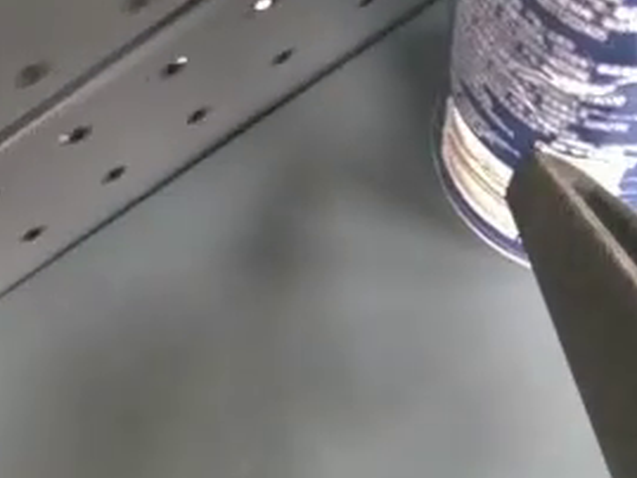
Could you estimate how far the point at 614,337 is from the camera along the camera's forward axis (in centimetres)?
11.1

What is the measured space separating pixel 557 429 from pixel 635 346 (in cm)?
7.5

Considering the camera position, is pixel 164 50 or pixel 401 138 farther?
pixel 401 138

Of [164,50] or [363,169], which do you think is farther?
[363,169]

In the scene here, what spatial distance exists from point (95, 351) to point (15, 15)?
9.2cm

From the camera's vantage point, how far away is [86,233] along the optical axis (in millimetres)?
199

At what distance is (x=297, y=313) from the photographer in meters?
0.189

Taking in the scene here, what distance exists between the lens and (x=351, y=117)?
0.674ft

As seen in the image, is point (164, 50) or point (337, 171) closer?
point (164, 50)

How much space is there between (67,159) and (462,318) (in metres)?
0.096

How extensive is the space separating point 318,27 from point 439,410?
0.306 feet

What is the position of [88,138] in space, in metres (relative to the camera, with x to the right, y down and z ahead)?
(-0.052, -0.023, 0.169)

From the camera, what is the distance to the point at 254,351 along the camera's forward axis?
18.7 cm

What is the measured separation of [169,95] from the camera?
0.175 m

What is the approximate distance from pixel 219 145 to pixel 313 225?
0.035m

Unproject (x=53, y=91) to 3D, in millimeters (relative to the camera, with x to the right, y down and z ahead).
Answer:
(-53, -30, 150)

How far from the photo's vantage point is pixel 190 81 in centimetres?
17.6

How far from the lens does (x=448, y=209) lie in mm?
195

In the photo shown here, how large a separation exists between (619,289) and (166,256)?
0.381 ft

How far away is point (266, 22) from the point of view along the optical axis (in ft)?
0.583

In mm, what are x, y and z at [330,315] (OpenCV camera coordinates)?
(2, 18, 188)
